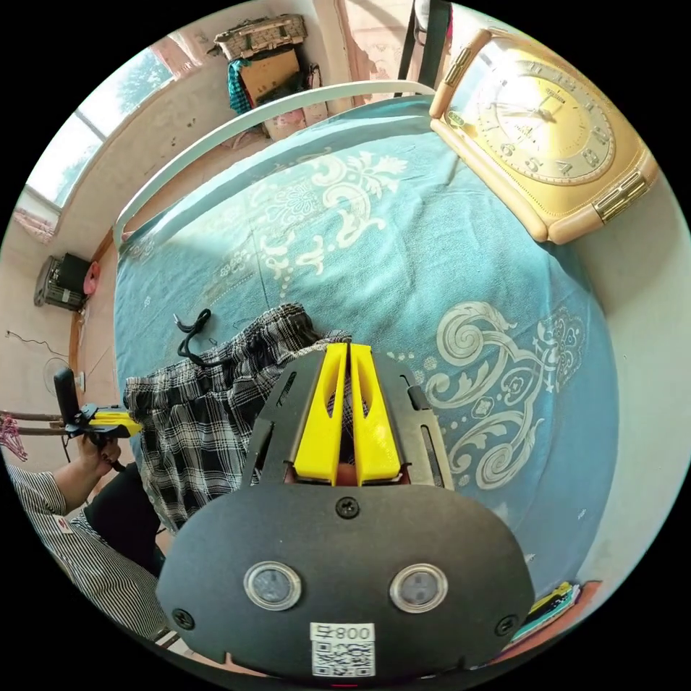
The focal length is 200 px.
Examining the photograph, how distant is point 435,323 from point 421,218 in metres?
0.15

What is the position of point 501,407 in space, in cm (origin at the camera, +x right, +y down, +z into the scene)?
(18.4, 7.0, 19.3)

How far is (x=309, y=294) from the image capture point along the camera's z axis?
240 millimetres

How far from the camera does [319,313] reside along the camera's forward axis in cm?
23.5

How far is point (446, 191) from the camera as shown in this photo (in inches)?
9.38

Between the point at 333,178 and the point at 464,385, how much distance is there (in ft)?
1.15

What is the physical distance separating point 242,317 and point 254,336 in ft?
0.19

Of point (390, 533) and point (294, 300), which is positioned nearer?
point (390, 533)

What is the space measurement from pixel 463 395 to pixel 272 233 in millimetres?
327

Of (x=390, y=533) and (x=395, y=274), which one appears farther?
(x=395, y=274)

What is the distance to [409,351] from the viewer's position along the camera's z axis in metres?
0.22

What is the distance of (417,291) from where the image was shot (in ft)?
0.74

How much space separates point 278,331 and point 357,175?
273 millimetres

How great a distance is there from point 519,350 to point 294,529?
0.920ft

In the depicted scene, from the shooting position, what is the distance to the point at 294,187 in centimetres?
27.0

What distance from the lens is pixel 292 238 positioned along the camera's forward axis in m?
0.25

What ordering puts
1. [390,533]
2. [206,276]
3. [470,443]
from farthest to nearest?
[206,276] → [470,443] → [390,533]

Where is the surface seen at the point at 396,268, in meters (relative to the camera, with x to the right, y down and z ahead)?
(0.061, -0.093, 0.231)

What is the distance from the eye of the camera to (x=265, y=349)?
0.21 m

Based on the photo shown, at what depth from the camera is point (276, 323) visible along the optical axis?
20.5cm

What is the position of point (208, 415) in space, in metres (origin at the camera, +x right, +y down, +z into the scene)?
(-0.175, 0.087, 0.216)

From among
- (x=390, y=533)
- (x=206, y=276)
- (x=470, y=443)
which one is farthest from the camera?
(x=206, y=276)

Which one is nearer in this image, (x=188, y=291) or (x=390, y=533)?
(x=390, y=533)
